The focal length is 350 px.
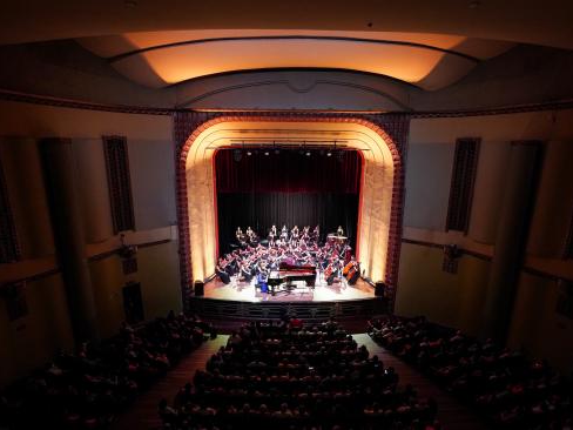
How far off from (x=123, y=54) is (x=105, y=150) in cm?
259

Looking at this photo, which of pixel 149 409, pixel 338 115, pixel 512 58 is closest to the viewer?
pixel 149 409

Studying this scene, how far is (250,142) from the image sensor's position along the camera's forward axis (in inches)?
499

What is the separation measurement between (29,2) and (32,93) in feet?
13.5

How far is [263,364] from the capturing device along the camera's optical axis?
24.8ft

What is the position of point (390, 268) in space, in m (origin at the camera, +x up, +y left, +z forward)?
(-1.83, -3.56, 11.99)

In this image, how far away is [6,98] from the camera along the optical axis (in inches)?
290

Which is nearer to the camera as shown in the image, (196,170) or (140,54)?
(140,54)

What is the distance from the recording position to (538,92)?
8305 mm

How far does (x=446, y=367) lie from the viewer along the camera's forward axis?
8.12 meters

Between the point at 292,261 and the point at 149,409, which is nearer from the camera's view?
the point at 149,409

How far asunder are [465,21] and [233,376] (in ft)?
24.8

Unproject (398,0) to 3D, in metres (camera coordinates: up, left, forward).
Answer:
(2.71, -1.42, 4.42)

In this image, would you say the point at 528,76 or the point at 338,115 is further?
the point at 338,115

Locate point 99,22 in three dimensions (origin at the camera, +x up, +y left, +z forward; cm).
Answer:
(293, 286, 535)

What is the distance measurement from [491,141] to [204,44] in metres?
7.91

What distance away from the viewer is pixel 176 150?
11.2m

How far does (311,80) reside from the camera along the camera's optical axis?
35.4 ft

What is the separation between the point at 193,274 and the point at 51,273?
457 cm

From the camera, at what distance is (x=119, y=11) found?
4.83 metres

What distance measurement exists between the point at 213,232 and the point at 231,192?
1.74m

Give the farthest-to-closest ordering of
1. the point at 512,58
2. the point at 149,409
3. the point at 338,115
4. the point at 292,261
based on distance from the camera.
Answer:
the point at 292,261 > the point at 338,115 > the point at 512,58 > the point at 149,409

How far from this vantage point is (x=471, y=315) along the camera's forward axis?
398 inches
